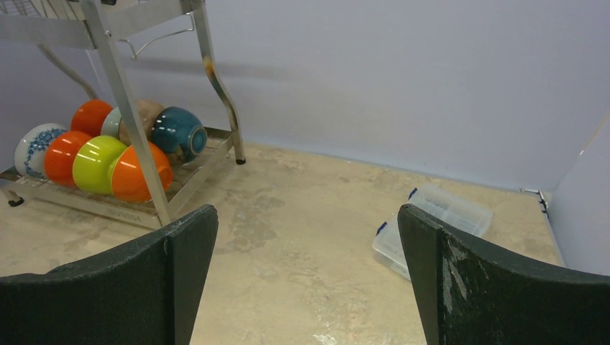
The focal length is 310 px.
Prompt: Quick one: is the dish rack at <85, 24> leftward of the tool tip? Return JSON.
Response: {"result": true}

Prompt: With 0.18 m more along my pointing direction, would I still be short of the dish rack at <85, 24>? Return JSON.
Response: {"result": true}

